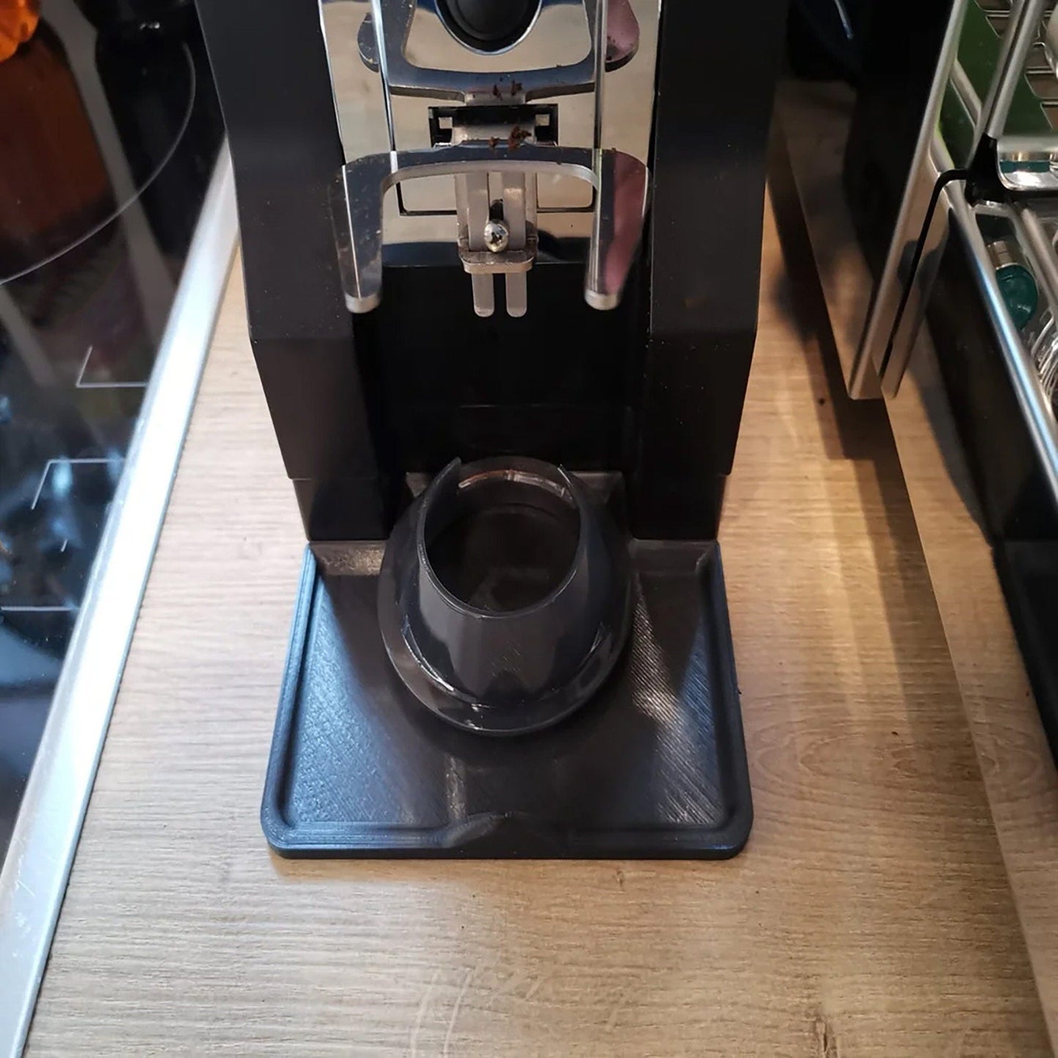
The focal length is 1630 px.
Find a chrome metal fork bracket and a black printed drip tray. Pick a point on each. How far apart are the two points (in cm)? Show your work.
Chrome metal fork bracket: pixel (474, 214), depth ≈ 37.7 cm
Black printed drip tray: pixel (515, 782), depth ≈ 42.3 cm
Offset in the image plane ≈ 13.9 cm
Depth offset = 42.3 − 37.7 = 4.6 cm
Total distance = √(offset in the image plane² + depth offset²) = √(13.9² + 4.6²) = 14.6 cm
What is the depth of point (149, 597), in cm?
47.2
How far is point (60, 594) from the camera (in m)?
0.479
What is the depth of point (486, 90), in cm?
36.3
